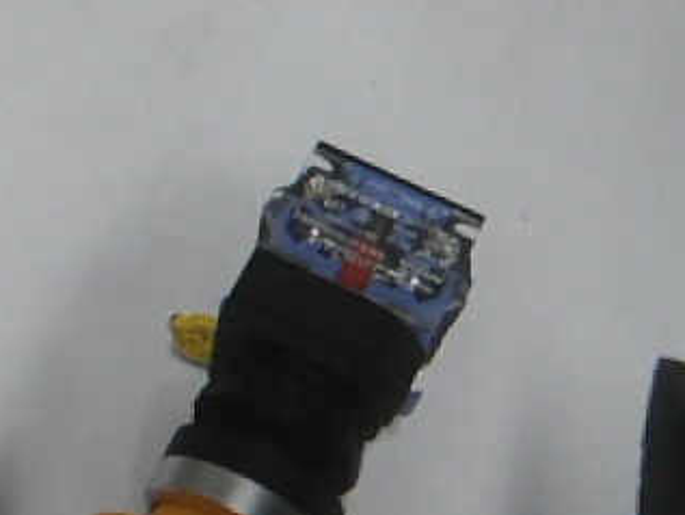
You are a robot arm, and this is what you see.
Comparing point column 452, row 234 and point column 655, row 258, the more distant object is point column 655, row 258.
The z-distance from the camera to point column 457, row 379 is 199 mm.
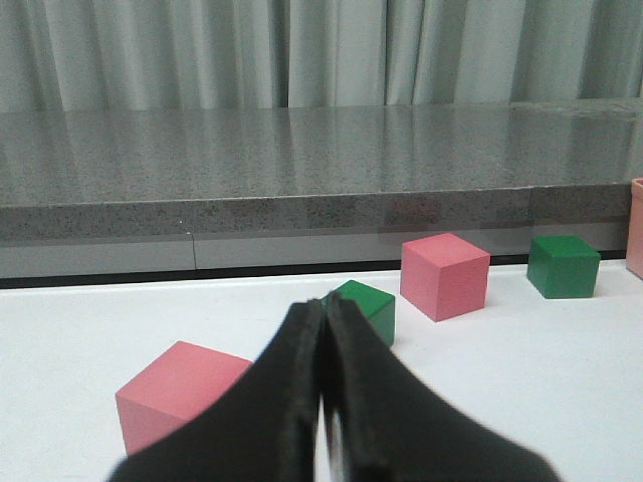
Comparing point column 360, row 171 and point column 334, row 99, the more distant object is point column 334, row 99.
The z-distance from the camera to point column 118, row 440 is 344 mm.
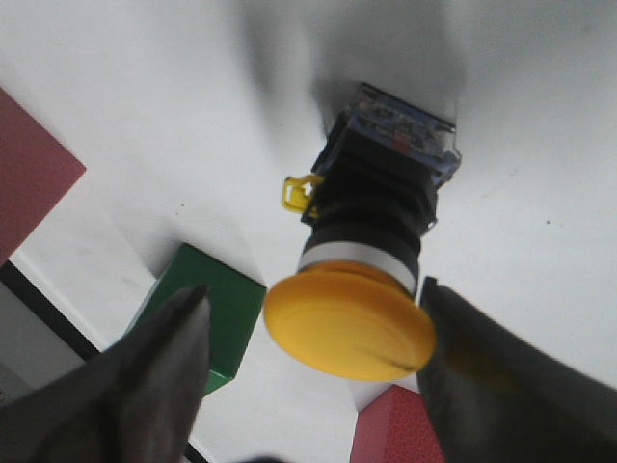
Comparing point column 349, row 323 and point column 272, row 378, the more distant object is point column 272, row 378.
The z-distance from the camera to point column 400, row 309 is 85 mm.
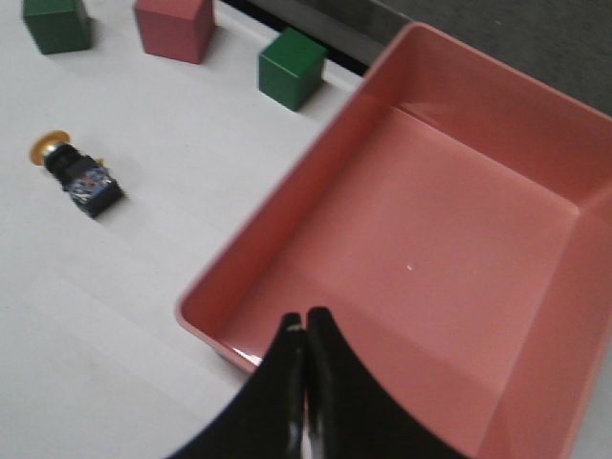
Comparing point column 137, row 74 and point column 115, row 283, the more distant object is point column 137, row 74.
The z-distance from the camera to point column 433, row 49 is 411 mm.
